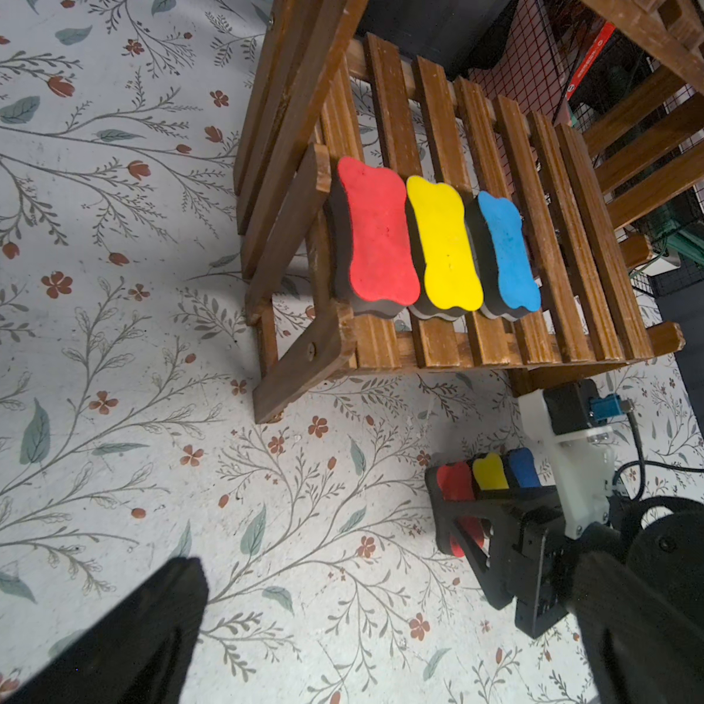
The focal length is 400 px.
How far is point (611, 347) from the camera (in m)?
0.287
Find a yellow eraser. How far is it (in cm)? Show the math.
Location: (452, 284)
Edge pixels: (435, 183), (456, 307)
Size in the image = sqrt((456 - 435)**2 + (307 - 183)**2) = 126 px
True size ~ 6.6 cm
Depth = focal length * true size / size in the image = 400 * 6.6 / 126 = 21.0 cm
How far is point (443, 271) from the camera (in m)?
0.196
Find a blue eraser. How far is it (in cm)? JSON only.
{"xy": [519, 458], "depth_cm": 38.4}
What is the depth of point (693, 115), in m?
0.286
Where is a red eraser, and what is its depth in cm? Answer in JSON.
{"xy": [382, 270], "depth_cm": 17.6}
